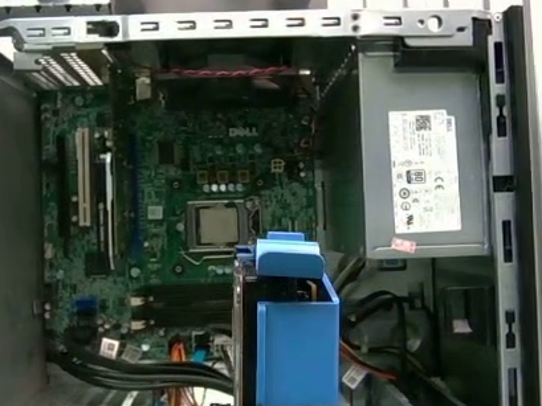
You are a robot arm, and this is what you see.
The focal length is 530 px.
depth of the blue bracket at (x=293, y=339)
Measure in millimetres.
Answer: 123 mm.
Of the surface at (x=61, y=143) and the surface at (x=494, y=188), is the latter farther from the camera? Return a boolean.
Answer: False
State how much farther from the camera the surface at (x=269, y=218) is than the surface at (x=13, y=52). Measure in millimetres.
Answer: My estimate is 114 mm.
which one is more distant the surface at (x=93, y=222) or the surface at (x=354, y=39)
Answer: The surface at (x=93, y=222) lies farther out.
